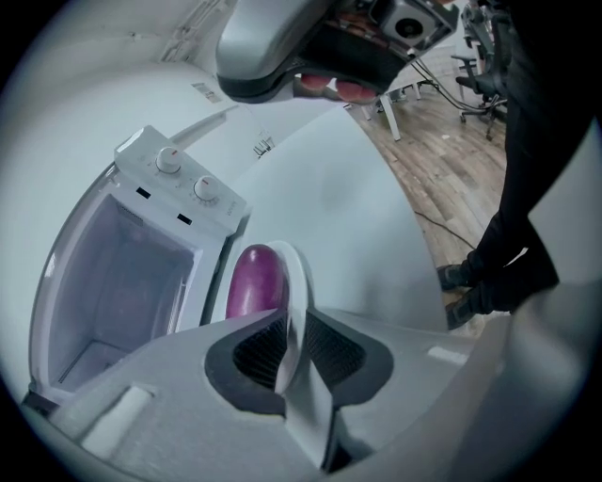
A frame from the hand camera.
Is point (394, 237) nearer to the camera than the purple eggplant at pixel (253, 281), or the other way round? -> point (394, 237)
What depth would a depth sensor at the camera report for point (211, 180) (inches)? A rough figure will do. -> about 8 inches
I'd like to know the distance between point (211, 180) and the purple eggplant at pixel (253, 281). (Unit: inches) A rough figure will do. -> about 8 inches
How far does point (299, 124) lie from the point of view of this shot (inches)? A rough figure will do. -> about 103 inches
